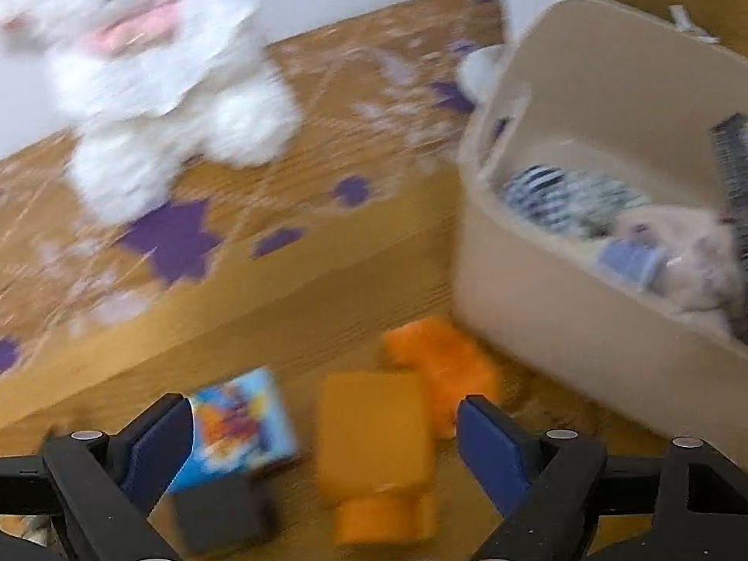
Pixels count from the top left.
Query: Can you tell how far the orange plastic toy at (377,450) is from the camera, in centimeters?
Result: Approximately 24.2 centimeters
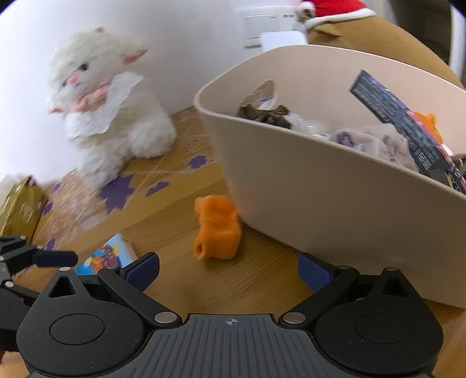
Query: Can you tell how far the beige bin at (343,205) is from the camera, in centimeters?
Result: Approximately 8.8 centimeters
